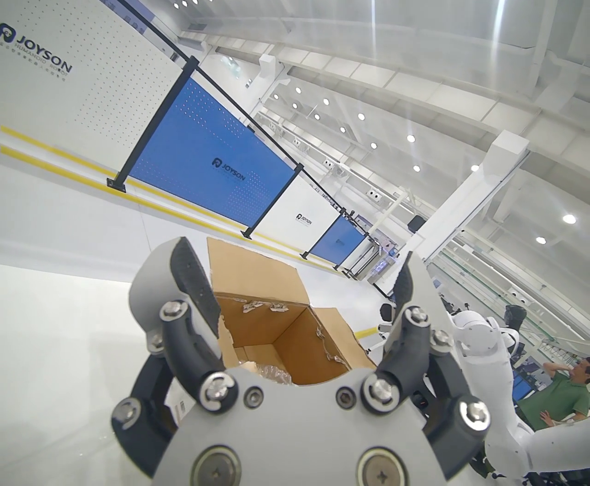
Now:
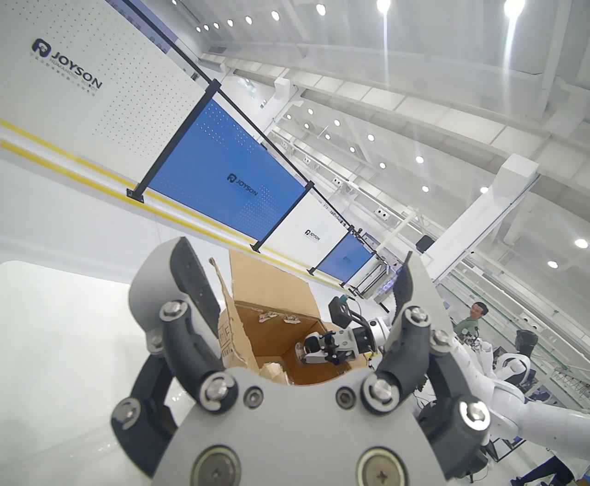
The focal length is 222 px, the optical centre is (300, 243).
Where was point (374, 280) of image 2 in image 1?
[367, 262]
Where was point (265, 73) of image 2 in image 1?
[249, 50]
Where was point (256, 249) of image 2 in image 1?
[247, 236]
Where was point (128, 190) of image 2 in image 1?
[108, 180]
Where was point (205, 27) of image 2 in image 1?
[184, 3]
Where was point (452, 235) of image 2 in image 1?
[443, 215]
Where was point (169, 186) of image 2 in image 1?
[151, 173]
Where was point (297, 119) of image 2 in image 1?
[285, 99]
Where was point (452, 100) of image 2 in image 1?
[443, 75]
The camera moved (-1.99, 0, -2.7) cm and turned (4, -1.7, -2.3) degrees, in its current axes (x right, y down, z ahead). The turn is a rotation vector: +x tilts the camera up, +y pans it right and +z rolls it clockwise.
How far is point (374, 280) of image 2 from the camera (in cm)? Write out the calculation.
In image 1: (367, 262)
Lens distortion: small
Without the rotation = (367, 262) rotated by (-4, 1.7, 2.3) degrees = (374, 281)
Disparity in y = 281 - 280 = 1 px, too small to triangulate
Depth by eye ~ 570.0 cm
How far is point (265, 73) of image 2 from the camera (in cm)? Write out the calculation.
In image 1: (249, 50)
Lens distortion: too large to triangulate
Depth by eye ~ 961.4 cm
